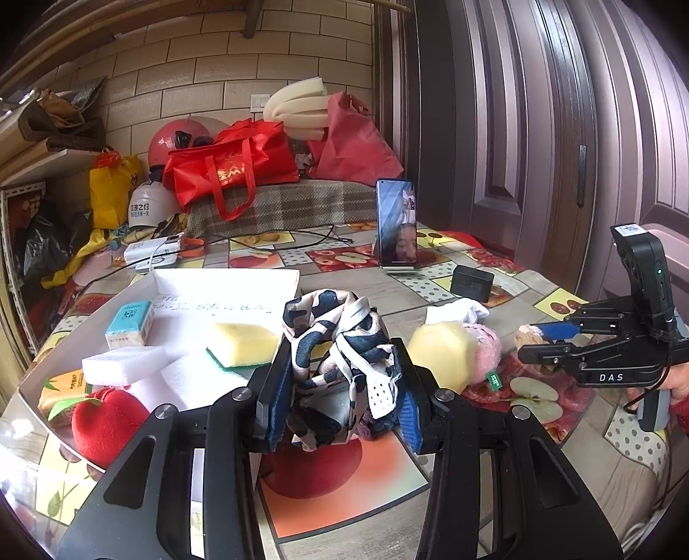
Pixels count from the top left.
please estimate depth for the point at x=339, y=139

74.2 cm.

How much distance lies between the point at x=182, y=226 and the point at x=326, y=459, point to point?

82.2 cm.

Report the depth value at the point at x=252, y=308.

32.8 cm.

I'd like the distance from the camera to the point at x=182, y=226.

73.1 cm.

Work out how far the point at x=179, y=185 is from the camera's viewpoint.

62.5 cm.

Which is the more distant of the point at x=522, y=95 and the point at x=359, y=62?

The point at x=359, y=62.

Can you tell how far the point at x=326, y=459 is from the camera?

15.0 cm.

